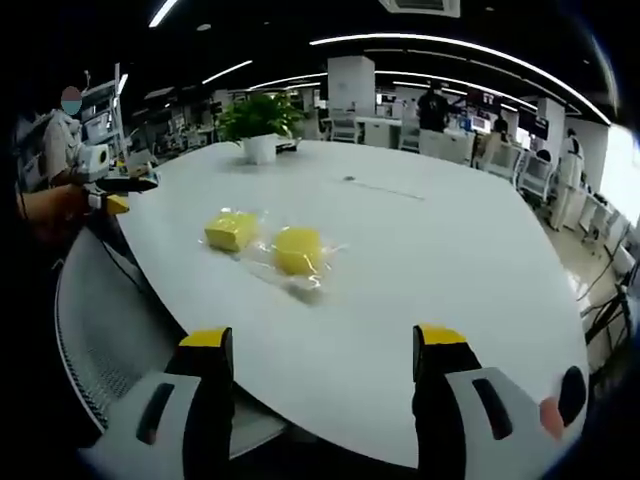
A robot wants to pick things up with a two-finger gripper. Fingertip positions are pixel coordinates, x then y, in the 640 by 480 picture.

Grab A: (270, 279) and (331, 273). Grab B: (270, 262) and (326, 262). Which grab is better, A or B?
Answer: B

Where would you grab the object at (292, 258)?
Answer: [[270, 260], [325, 252]]

